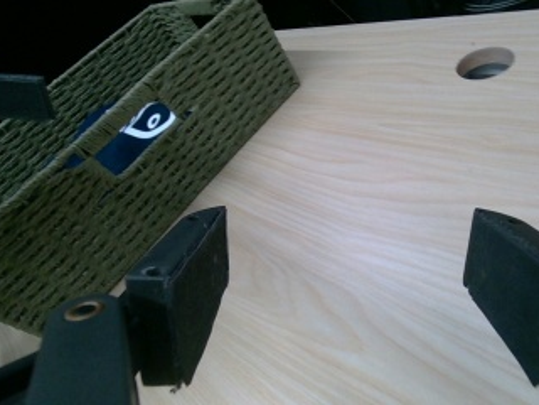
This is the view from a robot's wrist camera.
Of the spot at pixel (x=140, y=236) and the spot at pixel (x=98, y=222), the spot at pixel (x=140, y=236) is lower.
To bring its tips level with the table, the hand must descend 5 inches.
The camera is 9 inches above the table.
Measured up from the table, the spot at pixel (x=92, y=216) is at 3 inches.
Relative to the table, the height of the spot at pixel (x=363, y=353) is 0 inches.
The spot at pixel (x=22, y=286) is 3 inches above the table.
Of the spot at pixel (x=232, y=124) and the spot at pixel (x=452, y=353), the spot at pixel (x=232, y=124) is higher.
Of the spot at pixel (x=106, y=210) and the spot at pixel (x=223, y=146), the spot at pixel (x=106, y=210) is higher.
